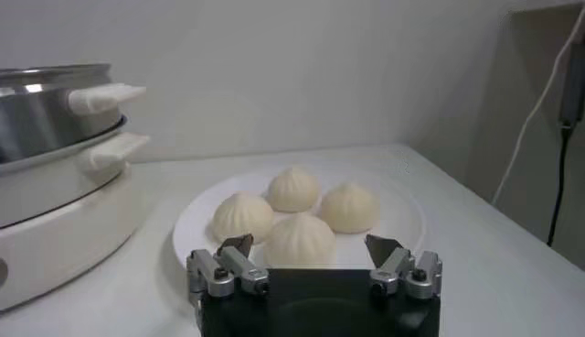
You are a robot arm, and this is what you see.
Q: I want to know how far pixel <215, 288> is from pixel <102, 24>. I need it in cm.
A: around 64.9 cm
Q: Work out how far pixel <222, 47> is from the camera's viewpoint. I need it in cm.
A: around 61.0 cm
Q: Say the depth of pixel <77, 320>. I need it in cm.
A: around 28.6 cm
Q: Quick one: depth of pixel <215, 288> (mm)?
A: around 139 mm
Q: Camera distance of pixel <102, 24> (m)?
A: around 0.578 m
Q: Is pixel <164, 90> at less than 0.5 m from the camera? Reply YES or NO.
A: NO
